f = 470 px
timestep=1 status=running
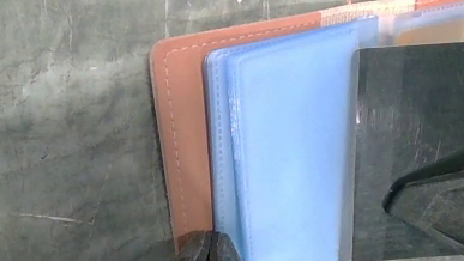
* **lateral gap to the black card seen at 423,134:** right by 6.7 centimeters
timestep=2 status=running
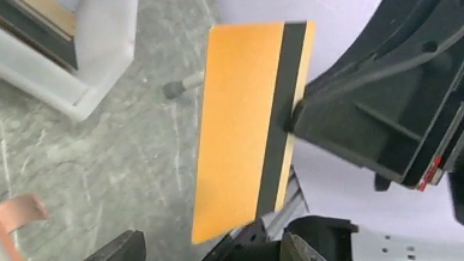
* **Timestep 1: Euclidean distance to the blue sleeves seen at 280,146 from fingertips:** 3.4 centimeters
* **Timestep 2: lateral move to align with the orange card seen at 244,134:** right by 0.3 centimeters
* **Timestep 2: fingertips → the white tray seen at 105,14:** 32.2 centimeters
